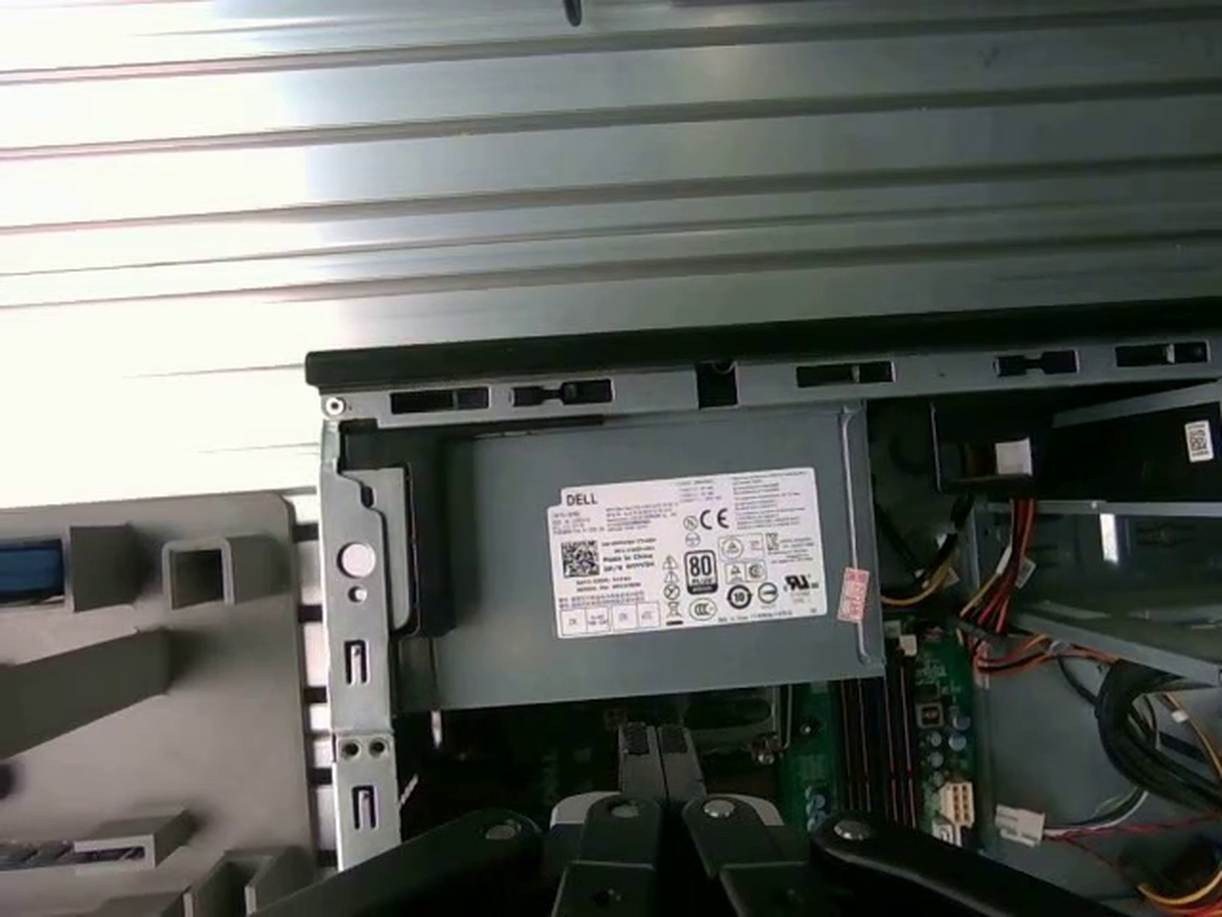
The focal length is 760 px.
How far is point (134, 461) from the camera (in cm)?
37.2
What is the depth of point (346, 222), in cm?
37.9
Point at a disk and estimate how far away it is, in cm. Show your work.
Position in the image: (29, 566)
Endpoints: (32, 541), (32, 600)
Span in the image = 600 - 541 = 59 px
True span ~ 2.5 cm
Depth = focal length * true span / span in the image = 760 * 2.5 / 59 = 32.2 cm
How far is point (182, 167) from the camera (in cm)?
37.8
